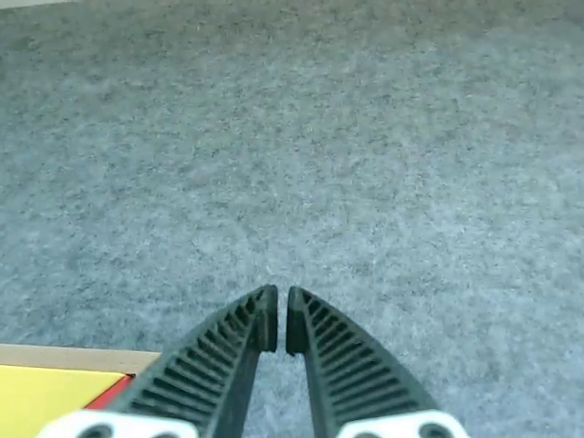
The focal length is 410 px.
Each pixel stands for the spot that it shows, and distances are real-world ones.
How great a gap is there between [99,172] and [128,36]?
141mm

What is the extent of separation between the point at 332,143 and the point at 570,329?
15.7cm

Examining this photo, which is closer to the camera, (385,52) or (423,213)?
(423,213)

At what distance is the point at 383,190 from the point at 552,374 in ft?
0.39

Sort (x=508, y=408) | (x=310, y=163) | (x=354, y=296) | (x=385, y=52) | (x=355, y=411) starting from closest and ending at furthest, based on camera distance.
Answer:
(x=355, y=411) < (x=508, y=408) < (x=354, y=296) < (x=310, y=163) < (x=385, y=52)

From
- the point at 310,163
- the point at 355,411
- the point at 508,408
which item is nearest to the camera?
the point at 355,411

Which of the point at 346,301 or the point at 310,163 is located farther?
the point at 310,163

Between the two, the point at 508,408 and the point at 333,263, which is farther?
the point at 333,263

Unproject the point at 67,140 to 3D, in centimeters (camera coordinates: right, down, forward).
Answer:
(-15.7, -5.2, 27.5)

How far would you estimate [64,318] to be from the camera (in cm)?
20.8

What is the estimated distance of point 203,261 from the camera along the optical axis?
0.22m

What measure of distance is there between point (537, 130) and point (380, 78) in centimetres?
10.4

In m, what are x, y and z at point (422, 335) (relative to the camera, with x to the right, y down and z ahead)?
(0.055, 0.054, 0.191)

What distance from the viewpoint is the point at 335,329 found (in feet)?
0.35

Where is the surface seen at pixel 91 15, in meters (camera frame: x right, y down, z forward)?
(-0.182, -0.175, 0.354)

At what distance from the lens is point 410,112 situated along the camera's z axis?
10.39 inches

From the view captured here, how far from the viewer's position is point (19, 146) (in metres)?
0.28

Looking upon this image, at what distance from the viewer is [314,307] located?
120 millimetres

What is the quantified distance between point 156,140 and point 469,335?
0.22 m

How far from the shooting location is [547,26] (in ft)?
0.98

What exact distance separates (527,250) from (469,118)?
93 millimetres

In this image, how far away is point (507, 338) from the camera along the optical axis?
18.7 centimetres

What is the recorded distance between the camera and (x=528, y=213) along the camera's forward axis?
0.717ft
